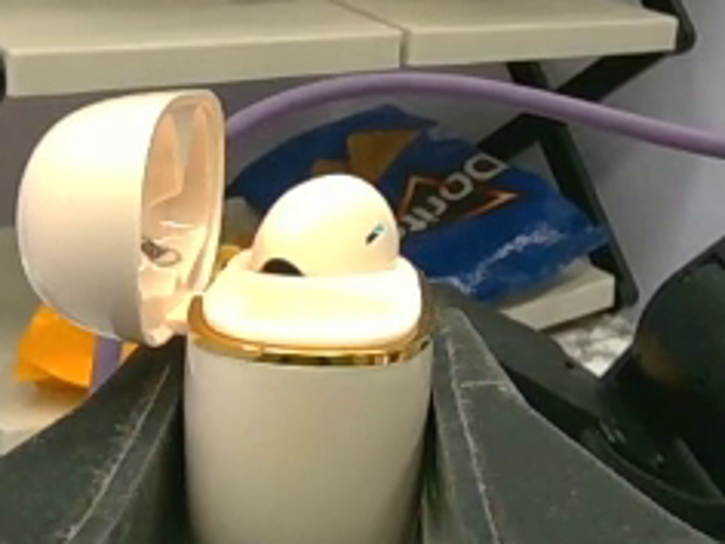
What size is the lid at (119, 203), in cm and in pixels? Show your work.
True span ≈ 2.4 cm
Endpoints: (119, 99), (119, 336)
Span in the image = 336 - 99 = 237 px
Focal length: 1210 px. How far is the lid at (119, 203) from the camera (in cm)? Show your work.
Depth = focal length · true span / span in the image = 1210 · 2.4 / 237 = 12.3 cm
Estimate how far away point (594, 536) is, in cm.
7.7
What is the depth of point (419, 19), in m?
0.724
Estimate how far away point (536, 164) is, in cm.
97.3
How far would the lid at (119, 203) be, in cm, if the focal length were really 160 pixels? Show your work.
Depth = focal length · true span / span in the image = 160 · 2.4 / 237 = 1.6 cm
